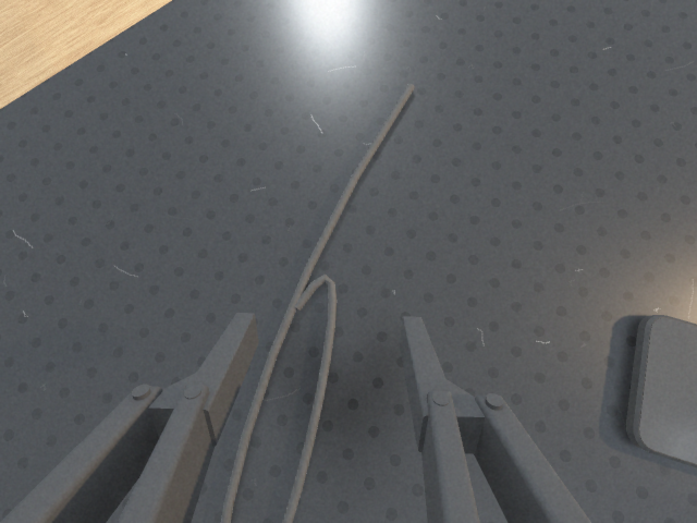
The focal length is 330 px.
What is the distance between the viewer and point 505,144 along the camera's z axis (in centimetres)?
22.6

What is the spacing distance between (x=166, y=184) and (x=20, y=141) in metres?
0.12

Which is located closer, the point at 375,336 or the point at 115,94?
the point at 375,336

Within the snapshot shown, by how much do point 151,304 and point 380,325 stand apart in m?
0.15

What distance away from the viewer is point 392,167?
22.5 cm

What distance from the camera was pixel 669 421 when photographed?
7.06 inches

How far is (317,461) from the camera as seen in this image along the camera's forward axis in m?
0.19

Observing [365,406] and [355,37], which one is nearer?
[365,406]

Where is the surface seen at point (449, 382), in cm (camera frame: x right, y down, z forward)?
(3.1, 3.8, 10.2)

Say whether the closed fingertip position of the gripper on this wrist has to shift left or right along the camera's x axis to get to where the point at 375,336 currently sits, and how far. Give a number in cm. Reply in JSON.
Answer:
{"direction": "right", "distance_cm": 2.5}

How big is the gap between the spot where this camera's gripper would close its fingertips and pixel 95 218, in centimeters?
19.5

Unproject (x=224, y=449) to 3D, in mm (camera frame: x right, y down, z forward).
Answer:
(-72, 109, 191)

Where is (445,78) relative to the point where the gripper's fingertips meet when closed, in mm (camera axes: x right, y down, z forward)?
(79, -161, 102)

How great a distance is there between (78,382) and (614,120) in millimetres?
390

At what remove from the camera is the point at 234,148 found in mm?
232

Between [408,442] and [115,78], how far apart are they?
0.33 meters

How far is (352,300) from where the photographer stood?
0.21 meters

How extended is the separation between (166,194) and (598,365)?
295mm

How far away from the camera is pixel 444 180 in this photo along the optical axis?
222 millimetres

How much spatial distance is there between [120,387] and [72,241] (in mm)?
104

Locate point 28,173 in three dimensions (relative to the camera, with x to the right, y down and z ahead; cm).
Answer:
(-22.6, -6.2, 23.3)

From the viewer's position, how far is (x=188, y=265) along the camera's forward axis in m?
0.21

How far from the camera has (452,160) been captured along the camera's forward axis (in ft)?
0.74

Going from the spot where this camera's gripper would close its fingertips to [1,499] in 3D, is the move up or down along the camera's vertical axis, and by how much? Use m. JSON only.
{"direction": "down", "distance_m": 0.108}

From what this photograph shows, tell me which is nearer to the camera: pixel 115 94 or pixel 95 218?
pixel 95 218
